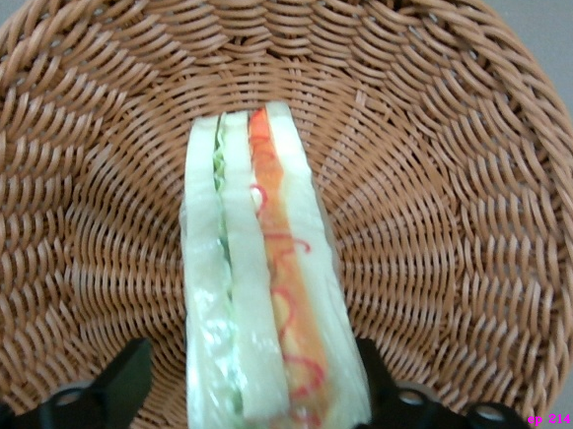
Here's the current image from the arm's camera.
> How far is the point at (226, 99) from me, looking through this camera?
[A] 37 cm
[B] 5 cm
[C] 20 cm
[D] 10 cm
[C] 20 cm
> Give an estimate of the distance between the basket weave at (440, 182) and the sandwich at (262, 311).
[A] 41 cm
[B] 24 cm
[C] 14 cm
[C] 14 cm
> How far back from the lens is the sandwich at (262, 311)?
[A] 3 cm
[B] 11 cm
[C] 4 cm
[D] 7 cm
[B] 11 cm
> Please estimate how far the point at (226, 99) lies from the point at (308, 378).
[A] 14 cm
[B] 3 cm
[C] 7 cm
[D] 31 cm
[A] 14 cm
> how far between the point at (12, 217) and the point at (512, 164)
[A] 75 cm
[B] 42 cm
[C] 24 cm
[C] 24 cm
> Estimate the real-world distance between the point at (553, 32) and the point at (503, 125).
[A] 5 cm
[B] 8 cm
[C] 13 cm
[B] 8 cm
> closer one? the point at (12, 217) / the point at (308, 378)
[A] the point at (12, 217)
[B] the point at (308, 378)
[B] the point at (308, 378)
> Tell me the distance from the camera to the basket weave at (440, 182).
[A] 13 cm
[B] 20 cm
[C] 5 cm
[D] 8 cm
[B] 20 cm
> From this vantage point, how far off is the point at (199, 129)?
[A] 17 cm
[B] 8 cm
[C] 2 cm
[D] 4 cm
[A] 17 cm
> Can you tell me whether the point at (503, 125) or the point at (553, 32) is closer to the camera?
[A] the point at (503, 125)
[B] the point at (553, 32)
[A] the point at (503, 125)
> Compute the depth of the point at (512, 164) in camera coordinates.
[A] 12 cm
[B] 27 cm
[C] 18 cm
[C] 18 cm
